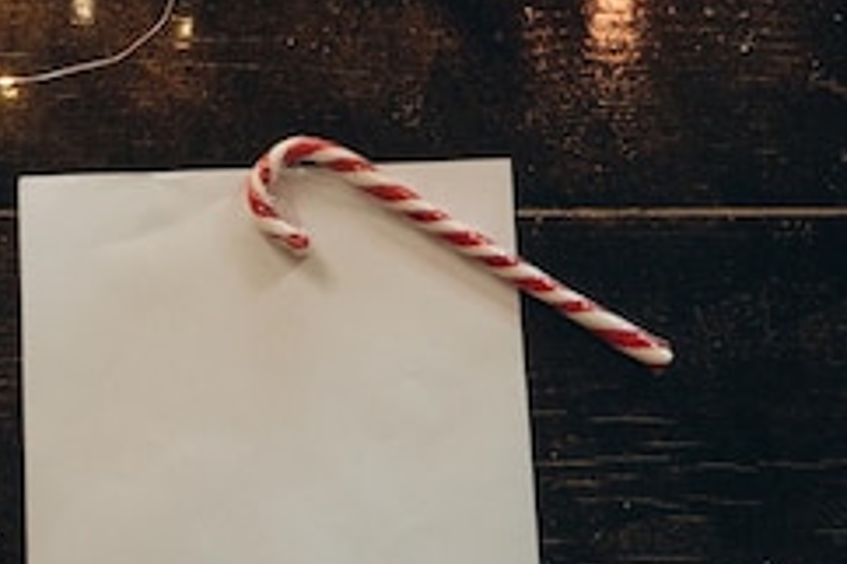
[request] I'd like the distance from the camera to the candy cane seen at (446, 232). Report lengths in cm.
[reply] It's 75.3 cm away.
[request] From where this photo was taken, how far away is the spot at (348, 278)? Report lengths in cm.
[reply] The depth is 76.3 cm.
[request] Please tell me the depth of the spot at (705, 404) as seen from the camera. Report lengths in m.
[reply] Depth: 0.758 m.
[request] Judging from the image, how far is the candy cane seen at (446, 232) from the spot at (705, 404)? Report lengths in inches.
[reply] Close to 5.0 in.
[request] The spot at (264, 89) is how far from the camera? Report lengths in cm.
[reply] 77.2 cm, roughly.
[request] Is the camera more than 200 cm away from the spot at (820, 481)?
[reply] nope
